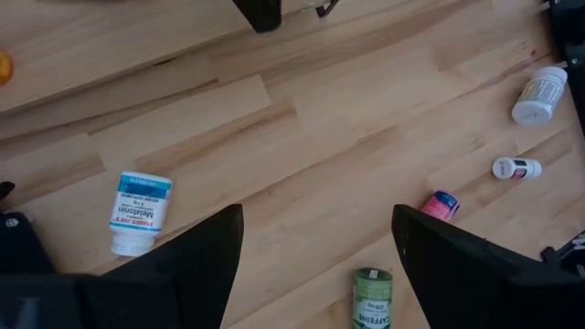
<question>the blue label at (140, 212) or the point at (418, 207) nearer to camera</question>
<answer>In the comparison between the blue label at (140, 212) and the point at (418, 207), the closer to the camera is the blue label at (140, 212).</answer>
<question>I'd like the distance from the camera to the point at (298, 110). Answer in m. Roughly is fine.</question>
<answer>Measured from the camera, the point at (298, 110) is 0.39 m away.</answer>
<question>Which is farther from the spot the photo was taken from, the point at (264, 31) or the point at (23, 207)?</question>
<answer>Of the point at (264, 31) and the point at (23, 207), the one sitting further away is the point at (23, 207).</answer>
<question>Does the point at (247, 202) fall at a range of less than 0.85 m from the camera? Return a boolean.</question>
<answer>true</answer>
